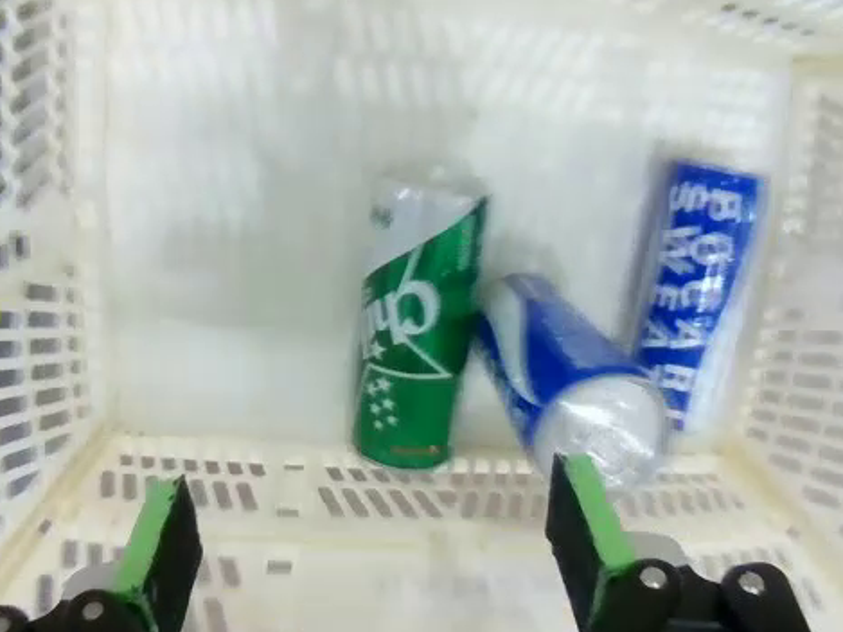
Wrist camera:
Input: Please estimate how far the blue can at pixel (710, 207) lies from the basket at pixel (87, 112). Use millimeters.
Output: Best guess: 293 millimeters.
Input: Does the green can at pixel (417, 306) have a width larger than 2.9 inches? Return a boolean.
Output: False
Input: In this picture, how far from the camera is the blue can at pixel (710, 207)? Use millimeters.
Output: Approximately 261 millimeters.
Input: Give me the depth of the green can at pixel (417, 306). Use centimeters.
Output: That's 28.3 centimeters.
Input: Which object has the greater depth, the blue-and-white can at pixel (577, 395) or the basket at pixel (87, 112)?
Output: The farther one is the basket.
